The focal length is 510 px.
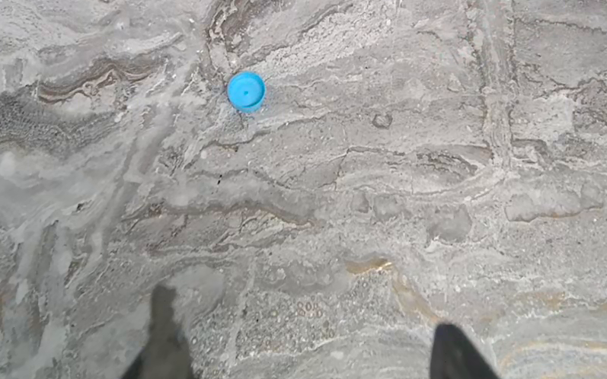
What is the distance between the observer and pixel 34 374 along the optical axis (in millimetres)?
306

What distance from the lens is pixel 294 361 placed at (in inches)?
12.43

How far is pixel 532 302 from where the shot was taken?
1.089 ft

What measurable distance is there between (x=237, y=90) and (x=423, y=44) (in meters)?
0.144

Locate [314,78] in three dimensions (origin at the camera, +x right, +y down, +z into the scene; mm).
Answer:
(8, -77, 362)

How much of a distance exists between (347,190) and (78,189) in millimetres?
170

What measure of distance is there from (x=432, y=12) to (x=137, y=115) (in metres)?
0.232

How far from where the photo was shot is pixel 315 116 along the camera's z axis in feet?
1.164

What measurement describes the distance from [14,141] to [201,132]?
119mm

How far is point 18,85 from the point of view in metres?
0.346

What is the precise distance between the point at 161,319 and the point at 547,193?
10.04 inches

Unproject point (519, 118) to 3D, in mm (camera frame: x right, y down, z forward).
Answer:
(155, -50, 364)

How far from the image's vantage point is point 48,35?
1.172 feet

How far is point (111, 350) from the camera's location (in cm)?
31.1

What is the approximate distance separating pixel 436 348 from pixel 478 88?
0.971ft

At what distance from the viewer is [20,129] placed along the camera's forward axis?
0.338 m

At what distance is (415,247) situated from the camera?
33.6 centimetres

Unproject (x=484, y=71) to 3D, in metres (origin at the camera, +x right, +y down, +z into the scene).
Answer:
(0.135, -0.084, 0.372)
